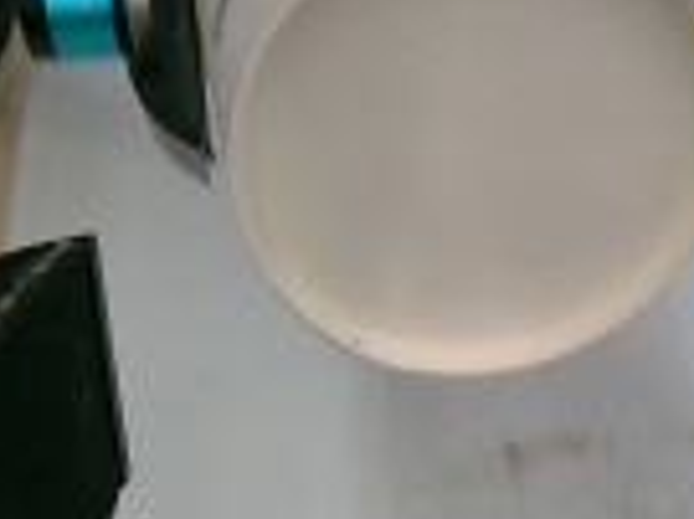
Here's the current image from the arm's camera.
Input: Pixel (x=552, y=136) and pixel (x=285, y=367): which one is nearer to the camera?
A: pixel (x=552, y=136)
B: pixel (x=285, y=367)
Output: A
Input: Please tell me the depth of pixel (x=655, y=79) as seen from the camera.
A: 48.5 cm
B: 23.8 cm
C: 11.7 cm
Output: C
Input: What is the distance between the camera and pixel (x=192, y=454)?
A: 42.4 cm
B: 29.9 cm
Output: B
